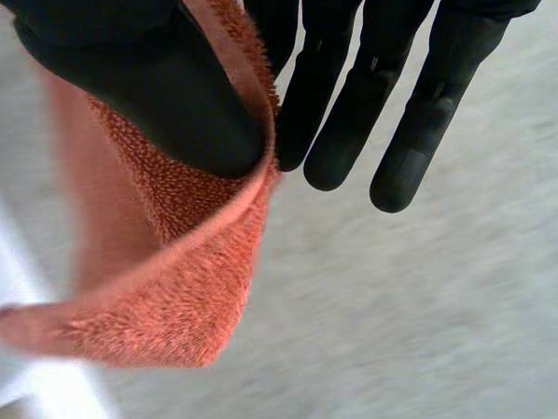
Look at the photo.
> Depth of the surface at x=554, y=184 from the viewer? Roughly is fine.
Approximately 62cm.
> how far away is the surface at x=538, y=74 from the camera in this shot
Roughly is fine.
Close to 61cm.
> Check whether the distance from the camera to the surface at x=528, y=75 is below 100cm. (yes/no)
yes
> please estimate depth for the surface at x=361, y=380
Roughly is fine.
About 60cm from the camera.
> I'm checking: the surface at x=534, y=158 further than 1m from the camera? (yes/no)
no
